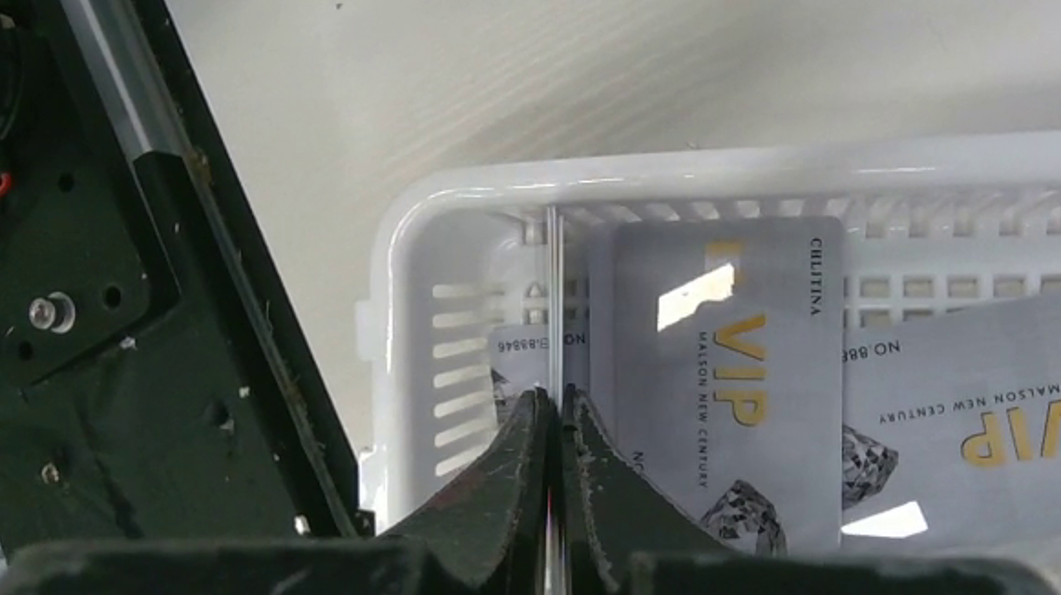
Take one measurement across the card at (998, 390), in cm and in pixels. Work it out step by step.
True size: about 5.2 cm
Edge pixels: (989, 307), (1016, 540)
Size in pixels = sqrt((1016 - 989)^2 + (540 - 307)^2) = 235 px
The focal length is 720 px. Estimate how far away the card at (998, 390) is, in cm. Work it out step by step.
Distance = focal length * true size / size in pixels = 720 * 5.2 / 235 = 15.9 cm
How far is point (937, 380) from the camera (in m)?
0.160
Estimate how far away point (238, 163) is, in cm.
21.6
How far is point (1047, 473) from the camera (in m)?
0.156
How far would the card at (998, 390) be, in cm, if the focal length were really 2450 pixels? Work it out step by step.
Distance = focal length * true size / size in pixels = 2450 * 5.2 / 235 = 54.2 cm
